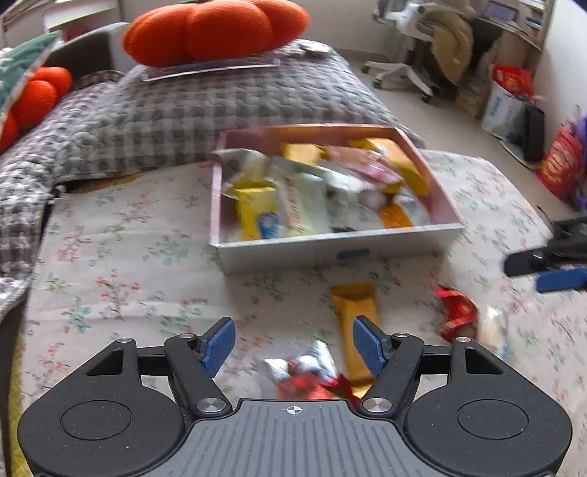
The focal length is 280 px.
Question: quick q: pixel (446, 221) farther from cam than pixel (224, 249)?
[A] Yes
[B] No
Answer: [A] Yes

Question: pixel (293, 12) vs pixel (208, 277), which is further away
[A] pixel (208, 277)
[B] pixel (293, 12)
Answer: [B] pixel (293, 12)

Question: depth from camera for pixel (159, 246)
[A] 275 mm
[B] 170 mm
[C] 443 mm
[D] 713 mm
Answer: [A] 275 mm

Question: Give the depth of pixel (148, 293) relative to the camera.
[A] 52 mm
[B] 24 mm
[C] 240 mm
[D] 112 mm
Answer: [C] 240 mm

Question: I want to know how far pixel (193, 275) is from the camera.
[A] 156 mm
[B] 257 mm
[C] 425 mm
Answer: [B] 257 mm

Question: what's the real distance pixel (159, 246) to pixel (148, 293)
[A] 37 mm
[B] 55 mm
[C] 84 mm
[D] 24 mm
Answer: [B] 55 mm

